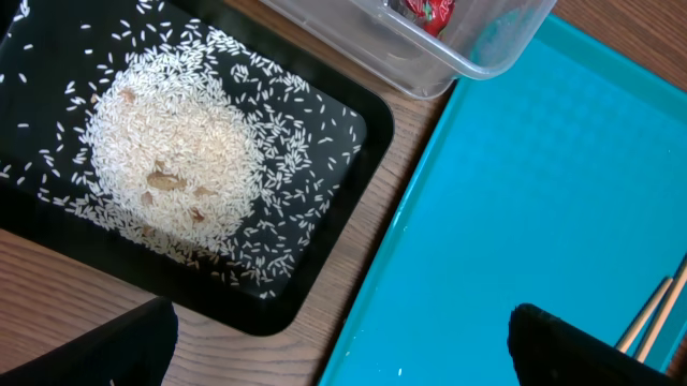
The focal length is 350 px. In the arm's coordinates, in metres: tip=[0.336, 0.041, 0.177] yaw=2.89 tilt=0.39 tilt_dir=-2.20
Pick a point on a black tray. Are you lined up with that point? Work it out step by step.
Black tray: pixel (32, 219)
Going straight down, the gripper lands at: (308, 214)
Offset right in the image ≈ -0.188 m
Offset up in the image ≈ 0.000 m
Image right, in the arm's axes = (cos(yaw), sin(yaw)) = (cos(2.89), sin(2.89)) = (-0.969, 0.249)
Image up, in the arm's axes = (-sin(yaw), cos(yaw)) = (-0.249, -0.969)
Move = offset right × image right + offset up × image up = -0.188 × (-0.969, 0.249) + 0.000 × (-0.249, -0.969) = (0.182, -0.047) m
Target = tip + move = (0.336, 0.041) + (0.182, -0.047) = (0.518, -0.006) m
Distance to move = √(0.182² + (-0.047)²) = 0.188 m
Lined up (within 0.02 m)? 0.188 ≥ 0.02, so no
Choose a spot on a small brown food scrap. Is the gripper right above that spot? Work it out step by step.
Small brown food scrap: pixel (163, 181)
Going straight down, the gripper lands at: (308, 214)
Offset right in the image ≈ -0.105 m
Offset up in the image ≈ 0.026 m
Image right, in the arm's axes = (cos(yaw), sin(yaw)) = (cos(2.89), sin(2.89)) = (-0.969, 0.249)
Image up, in the arm's axes = (-sin(yaw), cos(yaw)) = (-0.249, -0.969)
Move = offset right × image right + offset up × image up = -0.105 × (-0.969, 0.249) + 0.026 × (-0.249, -0.969) = (0.095, -0.051) m
Target = tip + move = (0.336, 0.041) + (0.095, -0.051) = (0.431, -0.010) m
Distance to move = √(0.095² + (-0.051)²) = 0.108 m
Lined up (within 0.02 m)? 0.108 ≥ 0.02, so no
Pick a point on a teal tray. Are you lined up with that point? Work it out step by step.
Teal tray: pixel (540, 221)
Going straight down, the gripper lands at: (308, 214)
Offset right in the image ≈ 0.200 m
Offset up in the image ≈ -0.007 m
Image right, in the arm's axes = (cos(yaw), sin(yaw)) = (cos(2.89), sin(2.89)) = (-0.969, 0.249)
Image up, in the arm's axes = (-sin(yaw), cos(yaw)) = (-0.249, -0.969)
Move = offset right × image right + offset up × image up = 0.200 × (-0.969, 0.249) + (-0.007) × (-0.249, -0.969) = (-0.192, 0.057) m
Target = tip + move = (0.336, 0.041) + (-0.192, 0.057) = (0.144, 0.098) m
Distance to move = √((-0.192)² + 0.057²) = 0.200 m
Lined up (within 0.02 m)? 0.200 ≥ 0.02, so no
